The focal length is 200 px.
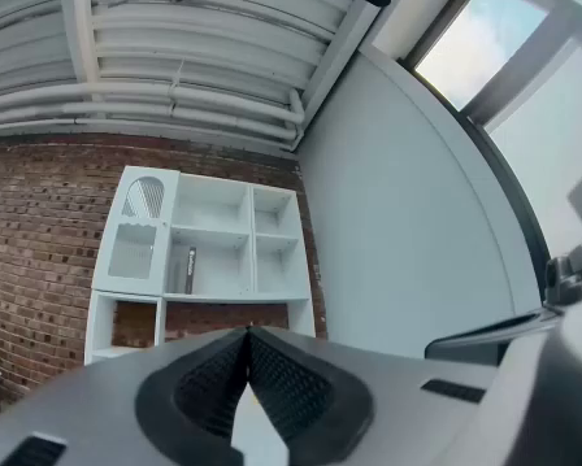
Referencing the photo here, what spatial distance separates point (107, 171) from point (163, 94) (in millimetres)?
689

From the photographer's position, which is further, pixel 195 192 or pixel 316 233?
pixel 316 233

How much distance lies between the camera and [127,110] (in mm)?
940

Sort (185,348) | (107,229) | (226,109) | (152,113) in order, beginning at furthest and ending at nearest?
1. (226,109)
2. (152,113)
3. (107,229)
4. (185,348)

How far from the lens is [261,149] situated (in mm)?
1696

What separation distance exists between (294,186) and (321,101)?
2.445 ft

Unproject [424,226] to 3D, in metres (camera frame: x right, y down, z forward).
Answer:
(0.614, -0.027, 0.859)

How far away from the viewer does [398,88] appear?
93.1 centimetres

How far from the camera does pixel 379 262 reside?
3.468 feet

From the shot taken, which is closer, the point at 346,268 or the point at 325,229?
the point at 346,268

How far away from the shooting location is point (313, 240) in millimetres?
1549

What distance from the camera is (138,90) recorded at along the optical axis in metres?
0.86

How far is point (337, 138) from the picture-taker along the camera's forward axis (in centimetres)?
139.5

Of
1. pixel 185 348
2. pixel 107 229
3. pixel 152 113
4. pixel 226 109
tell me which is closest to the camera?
pixel 185 348

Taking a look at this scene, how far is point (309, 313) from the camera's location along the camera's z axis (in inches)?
37.73

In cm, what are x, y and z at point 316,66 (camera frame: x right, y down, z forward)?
(27.8, -136.9, 136.5)

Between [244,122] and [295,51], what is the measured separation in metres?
0.72

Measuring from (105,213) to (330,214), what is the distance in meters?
1.53

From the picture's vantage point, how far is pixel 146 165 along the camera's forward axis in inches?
44.51

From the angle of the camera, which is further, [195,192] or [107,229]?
[195,192]

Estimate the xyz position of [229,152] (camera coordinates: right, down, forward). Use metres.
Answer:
(-0.505, -0.695, 1.533)

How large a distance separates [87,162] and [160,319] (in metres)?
1.33

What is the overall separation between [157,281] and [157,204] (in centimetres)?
37.1
